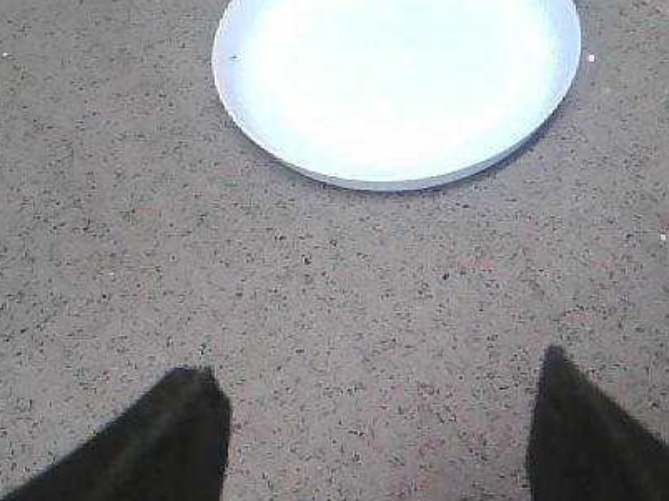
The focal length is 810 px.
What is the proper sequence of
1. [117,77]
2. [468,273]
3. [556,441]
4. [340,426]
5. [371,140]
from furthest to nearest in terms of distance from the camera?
1. [117,77]
2. [371,140]
3. [468,273]
4. [340,426]
5. [556,441]

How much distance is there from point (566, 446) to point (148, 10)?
42.2cm

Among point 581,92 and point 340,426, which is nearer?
point 340,426

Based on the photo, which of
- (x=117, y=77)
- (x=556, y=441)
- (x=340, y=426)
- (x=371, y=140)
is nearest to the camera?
(x=556, y=441)

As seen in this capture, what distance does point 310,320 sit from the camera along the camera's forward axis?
348 mm

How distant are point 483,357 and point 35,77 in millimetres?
288

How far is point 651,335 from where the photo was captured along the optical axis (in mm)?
324

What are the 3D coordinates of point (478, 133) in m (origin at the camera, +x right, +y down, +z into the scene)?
(0.069, -0.056, 0.385)

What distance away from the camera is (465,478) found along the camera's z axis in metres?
0.303

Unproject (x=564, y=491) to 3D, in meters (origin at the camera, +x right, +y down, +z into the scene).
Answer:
(0.030, 0.032, 0.107)

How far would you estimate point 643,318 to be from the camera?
12.92 inches

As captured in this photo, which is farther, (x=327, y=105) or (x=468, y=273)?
(x=327, y=105)

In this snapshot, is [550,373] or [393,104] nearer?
[550,373]

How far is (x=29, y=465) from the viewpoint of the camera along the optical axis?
329 millimetres

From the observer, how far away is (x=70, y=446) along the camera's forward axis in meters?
0.330

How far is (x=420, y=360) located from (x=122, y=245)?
0.149 meters

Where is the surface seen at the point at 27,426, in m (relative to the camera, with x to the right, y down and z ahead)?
(-0.123, 0.071, 0.338)

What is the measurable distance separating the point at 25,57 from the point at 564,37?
0.954 ft

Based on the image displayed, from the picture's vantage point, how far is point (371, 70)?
419 mm

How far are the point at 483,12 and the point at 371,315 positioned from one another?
0.189 meters

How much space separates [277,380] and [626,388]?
0.139m

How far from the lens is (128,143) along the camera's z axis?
41.7cm

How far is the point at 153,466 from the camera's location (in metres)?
0.095
